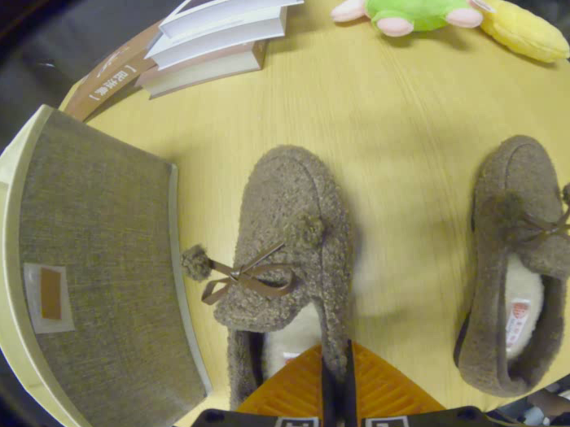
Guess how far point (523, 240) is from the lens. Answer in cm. Around 11.1 cm.
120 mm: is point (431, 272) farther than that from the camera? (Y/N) Y.
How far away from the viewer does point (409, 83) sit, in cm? Around 24.2 cm.
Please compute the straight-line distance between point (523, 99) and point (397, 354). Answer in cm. Around 37.1 cm.
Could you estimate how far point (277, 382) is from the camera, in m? Around 0.089 m.
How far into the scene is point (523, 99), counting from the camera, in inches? Around 8.0 in.
